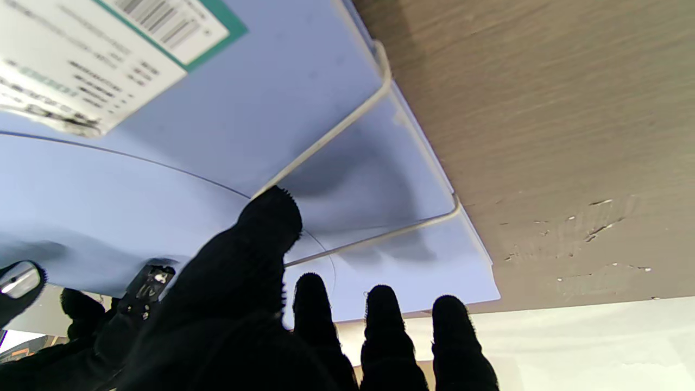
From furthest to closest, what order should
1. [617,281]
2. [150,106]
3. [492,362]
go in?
[492,362]
[617,281]
[150,106]

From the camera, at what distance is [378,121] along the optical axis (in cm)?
9.3

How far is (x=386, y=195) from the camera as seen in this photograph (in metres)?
0.12

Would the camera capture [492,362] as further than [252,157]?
Yes

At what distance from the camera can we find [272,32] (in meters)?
0.07

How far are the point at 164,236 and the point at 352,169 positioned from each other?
99 mm

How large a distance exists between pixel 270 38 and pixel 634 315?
1.534 ft

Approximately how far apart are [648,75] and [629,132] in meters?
0.03

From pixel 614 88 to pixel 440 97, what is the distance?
5.5 cm

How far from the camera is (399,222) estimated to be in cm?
13.4

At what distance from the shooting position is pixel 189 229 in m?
0.14

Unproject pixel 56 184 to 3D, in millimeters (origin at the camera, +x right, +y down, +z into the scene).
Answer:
(-106, -6, 111)

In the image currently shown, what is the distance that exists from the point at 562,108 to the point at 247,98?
103mm

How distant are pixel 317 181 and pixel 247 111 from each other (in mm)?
35

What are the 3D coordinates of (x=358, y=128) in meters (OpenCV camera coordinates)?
(0.007, -0.023, 0.094)

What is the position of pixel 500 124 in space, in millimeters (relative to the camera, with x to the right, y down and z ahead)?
(59, -28, 107)

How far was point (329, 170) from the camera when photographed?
0.11m

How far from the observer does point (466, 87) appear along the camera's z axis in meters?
0.09

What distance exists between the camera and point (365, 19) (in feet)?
0.25

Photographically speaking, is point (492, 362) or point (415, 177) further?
point (492, 362)

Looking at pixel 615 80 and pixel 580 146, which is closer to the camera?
pixel 615 80

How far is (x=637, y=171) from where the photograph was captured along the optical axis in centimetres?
12.9

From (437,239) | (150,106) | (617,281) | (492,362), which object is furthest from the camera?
(492,362)
